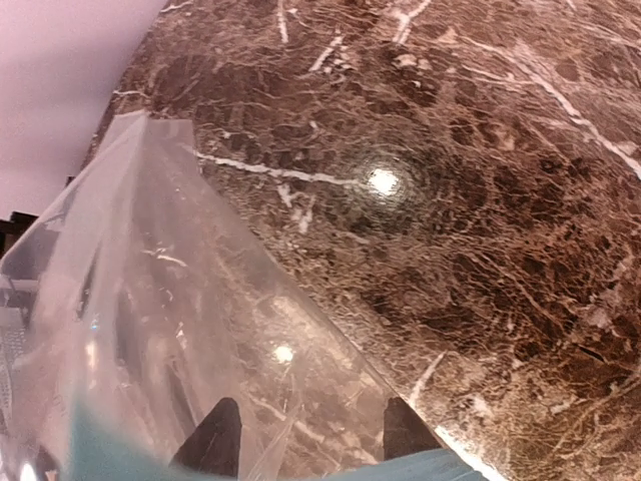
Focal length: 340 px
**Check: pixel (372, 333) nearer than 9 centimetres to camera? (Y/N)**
N

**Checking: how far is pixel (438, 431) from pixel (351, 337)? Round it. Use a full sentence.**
The actual distance between pixel (438, 431) and pixel (351, 337) is close to 8 centimetres.

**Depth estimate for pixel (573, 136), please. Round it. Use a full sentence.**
The distance between the lens and pixel (573, 136) is 15 centimetres.

